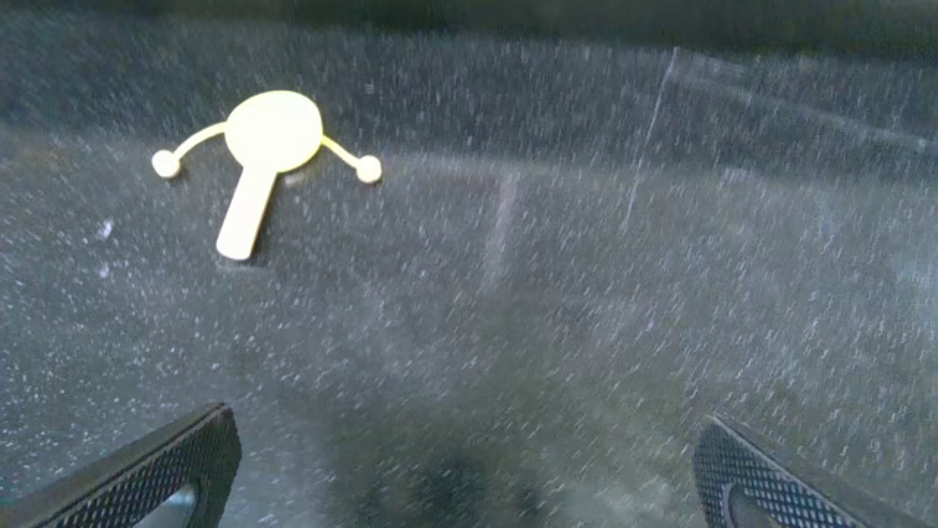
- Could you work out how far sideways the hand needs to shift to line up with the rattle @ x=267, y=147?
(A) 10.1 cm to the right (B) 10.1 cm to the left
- B
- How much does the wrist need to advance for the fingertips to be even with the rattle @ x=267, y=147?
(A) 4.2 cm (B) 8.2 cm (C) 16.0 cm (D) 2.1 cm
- C
